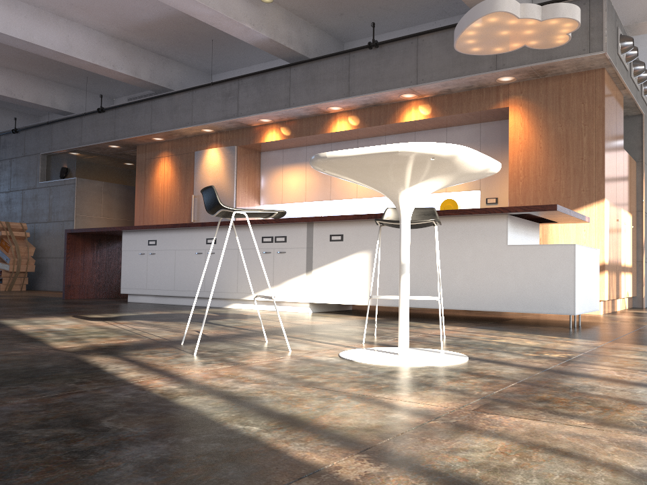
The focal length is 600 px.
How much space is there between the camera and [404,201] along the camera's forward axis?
9.36 ft

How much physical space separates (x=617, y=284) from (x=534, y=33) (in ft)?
10.5

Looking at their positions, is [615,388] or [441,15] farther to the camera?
[441,15]

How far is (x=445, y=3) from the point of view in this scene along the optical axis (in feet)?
25.5

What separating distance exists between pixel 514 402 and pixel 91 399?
4.25ft

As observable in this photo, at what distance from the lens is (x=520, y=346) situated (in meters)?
3.34

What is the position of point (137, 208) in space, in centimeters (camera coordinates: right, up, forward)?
(-339, 63, 1111)

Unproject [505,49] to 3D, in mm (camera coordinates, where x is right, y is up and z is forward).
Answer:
(1809, 1917, 5856)

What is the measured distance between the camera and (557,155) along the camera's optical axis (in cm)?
667

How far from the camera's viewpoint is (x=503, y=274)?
484 cm

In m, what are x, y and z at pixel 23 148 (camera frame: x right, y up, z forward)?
(-6.14, 1.92, 12.62)

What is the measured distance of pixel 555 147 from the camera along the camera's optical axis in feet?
21.9

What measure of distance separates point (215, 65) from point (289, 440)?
32.4ft

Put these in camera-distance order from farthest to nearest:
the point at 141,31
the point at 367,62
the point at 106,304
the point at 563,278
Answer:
the point at 141,31 > the point at 367,62 > the point at 106,304 > the point at 563,278

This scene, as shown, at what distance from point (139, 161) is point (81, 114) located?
1.38m

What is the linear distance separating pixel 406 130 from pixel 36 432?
7.39 meters

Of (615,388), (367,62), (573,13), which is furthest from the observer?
(367,62)

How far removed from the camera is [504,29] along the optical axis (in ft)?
17.7

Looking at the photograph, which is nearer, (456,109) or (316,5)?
(456,109)

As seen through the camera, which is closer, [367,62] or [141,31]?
[367,62]

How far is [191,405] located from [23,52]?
400 inches

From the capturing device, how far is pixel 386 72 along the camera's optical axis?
24.7 ft

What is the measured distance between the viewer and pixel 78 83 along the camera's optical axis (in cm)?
1166
